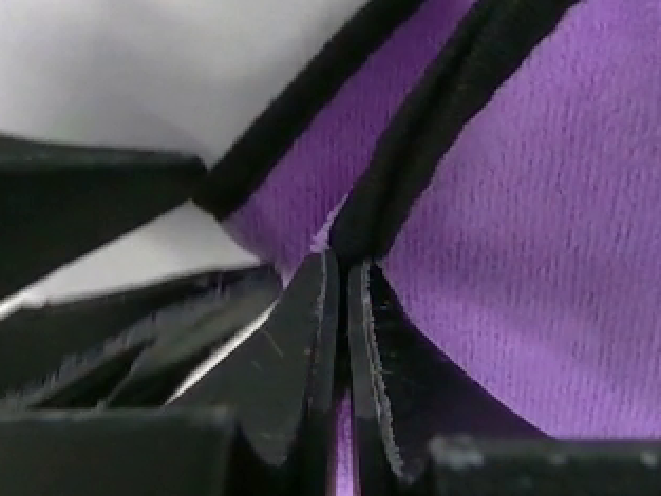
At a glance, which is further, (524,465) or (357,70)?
(357,70)

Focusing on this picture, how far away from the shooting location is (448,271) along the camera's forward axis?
155 millimetres

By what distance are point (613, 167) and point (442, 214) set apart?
0.031 meters

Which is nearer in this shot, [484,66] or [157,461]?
[157,461]

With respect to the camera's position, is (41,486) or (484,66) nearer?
(41,486)

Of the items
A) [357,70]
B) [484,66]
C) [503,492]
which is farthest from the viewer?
[357,70]

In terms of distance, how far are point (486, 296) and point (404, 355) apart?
0.062 metres

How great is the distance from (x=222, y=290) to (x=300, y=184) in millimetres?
28

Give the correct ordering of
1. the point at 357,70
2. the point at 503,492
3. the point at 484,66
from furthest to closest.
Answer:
1. the point at 357,70
2. the point at 484,66
3. the point at 503,492

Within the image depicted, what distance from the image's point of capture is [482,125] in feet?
0.463

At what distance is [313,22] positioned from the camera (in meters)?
0.178

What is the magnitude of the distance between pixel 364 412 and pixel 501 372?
87 millimetres

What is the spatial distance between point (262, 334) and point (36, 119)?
0.454 feet

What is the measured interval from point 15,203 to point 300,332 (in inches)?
3.58

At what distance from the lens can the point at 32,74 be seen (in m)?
0.209

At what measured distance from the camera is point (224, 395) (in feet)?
0.281

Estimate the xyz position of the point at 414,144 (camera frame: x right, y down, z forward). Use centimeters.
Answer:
(1.4, -1.7, 13.8)

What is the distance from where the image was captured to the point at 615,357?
0.151 m

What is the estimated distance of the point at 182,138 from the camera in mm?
204

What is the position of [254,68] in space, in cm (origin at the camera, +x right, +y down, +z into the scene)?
(-1.7, -4.1, 18.8)

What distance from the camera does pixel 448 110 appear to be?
0.446 feet

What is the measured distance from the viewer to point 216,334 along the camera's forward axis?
18.0cm

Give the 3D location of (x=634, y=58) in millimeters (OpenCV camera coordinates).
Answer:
(48, -30, 128)
